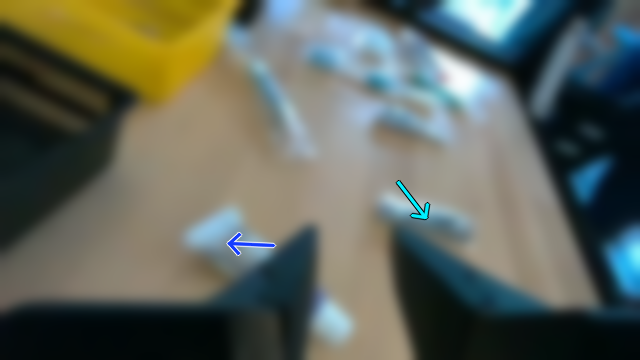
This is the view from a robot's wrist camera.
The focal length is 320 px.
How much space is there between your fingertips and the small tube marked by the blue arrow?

Approximately 8.6 cm.

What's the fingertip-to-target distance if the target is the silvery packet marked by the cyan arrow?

About 15.9 cm straight-line.

